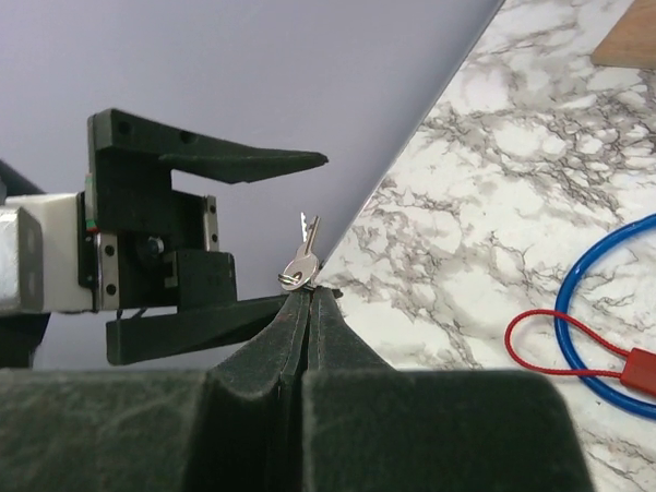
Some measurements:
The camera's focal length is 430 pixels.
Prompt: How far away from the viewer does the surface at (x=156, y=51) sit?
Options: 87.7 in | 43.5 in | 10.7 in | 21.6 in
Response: 21.6 in

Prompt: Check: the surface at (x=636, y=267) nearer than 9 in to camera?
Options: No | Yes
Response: No

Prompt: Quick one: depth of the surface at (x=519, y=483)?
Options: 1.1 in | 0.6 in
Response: 1.1 in

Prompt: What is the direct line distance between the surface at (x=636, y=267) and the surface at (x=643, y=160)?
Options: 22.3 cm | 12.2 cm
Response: 12.2 cm

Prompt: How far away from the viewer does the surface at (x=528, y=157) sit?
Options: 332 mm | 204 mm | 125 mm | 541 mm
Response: 541 mm

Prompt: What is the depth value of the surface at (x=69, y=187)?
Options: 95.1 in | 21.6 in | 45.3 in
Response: 21.6 in

